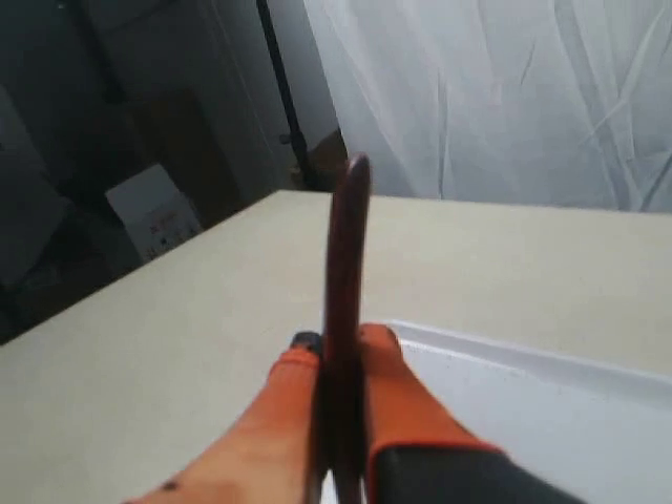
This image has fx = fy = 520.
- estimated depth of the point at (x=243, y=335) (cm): 51.2
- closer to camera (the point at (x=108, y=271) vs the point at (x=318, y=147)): point at (x=318, y=147)
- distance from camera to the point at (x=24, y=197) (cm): 162.1
